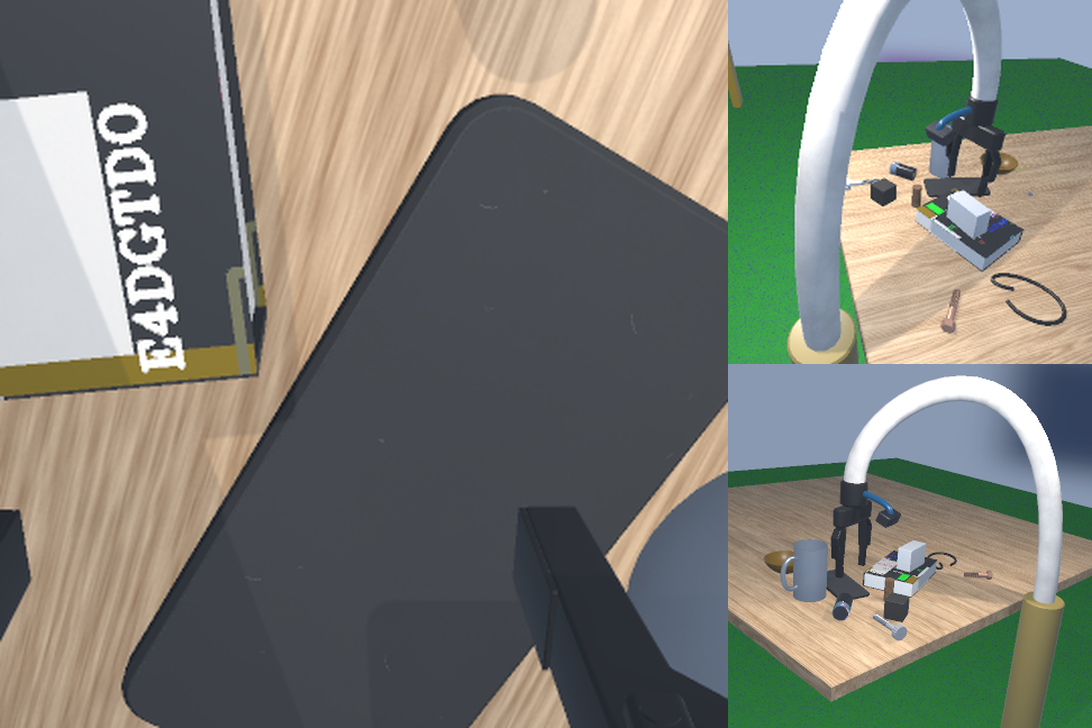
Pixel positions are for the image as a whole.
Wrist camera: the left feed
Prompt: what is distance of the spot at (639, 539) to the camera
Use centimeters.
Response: 19.2

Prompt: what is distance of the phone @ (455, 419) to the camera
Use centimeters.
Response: 17.0

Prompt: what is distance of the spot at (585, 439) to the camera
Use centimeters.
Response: 17.3

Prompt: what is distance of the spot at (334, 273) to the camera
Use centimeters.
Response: 16.7

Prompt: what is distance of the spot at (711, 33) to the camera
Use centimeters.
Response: 15.6

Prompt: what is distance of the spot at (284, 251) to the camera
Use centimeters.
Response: 16.5

